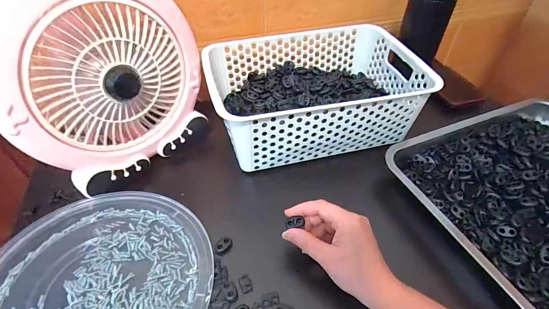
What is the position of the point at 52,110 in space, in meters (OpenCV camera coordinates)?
(-0.250, -0.049, 0.348)

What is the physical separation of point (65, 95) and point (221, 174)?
9.63 inches

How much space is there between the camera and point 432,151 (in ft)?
1.490

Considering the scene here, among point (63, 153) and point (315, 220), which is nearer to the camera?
point (315, 220)

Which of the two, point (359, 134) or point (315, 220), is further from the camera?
point (359, 134)

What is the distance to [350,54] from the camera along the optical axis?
0.598 m

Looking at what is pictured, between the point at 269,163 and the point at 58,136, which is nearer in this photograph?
the point at 58,136

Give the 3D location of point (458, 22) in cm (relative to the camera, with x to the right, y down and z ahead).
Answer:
(45.9, -33.0, 75.7)

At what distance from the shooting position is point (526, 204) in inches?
14.80

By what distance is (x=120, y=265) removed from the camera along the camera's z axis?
345 millimetres

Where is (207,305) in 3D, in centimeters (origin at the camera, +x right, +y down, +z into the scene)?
(-6.7, 15.2, 30.7)

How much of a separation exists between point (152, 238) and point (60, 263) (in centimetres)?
9.8

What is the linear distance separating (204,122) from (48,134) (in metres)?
0.209

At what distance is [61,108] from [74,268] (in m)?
0.180

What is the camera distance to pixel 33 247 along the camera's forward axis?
35.5 centimetres

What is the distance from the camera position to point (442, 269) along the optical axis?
385mm

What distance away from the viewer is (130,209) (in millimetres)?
397

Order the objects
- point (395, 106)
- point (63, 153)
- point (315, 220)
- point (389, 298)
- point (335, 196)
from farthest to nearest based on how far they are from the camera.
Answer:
point (335, 196) > point (395, 106) > point (63, 153) > point (315, 220) > point (389, 298)

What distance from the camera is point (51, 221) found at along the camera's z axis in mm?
372

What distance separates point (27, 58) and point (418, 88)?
0.501 metres

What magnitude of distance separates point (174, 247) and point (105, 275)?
0.249 ft

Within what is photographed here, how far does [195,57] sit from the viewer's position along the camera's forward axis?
46.4 cm

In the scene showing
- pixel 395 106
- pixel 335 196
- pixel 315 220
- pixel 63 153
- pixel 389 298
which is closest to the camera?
pixel 389 298
